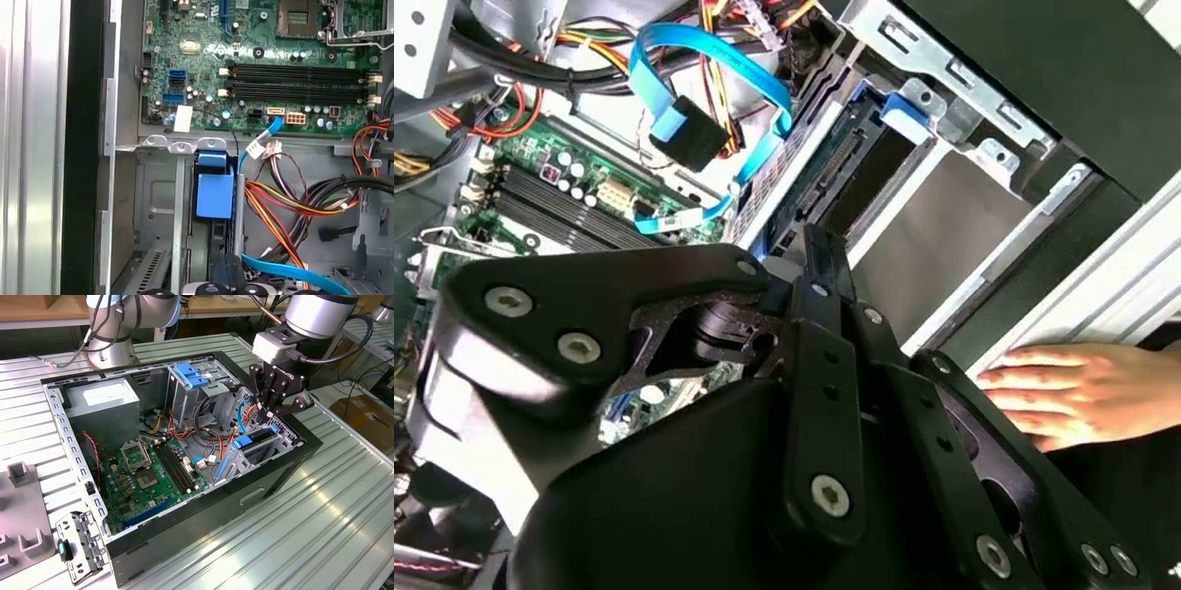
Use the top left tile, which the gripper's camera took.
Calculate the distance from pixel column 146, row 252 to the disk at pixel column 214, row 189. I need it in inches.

approx 7.7 in

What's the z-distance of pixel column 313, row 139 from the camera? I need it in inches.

The camera is 13.2 in from pixel column 313, row 139.

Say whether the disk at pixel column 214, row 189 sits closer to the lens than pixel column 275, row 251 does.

Yes.

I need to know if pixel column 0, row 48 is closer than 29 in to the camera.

Yes.

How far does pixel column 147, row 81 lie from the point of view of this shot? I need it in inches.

Approximately 12.8 in.

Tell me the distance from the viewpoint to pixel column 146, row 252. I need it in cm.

The depth is 34.9 cm.

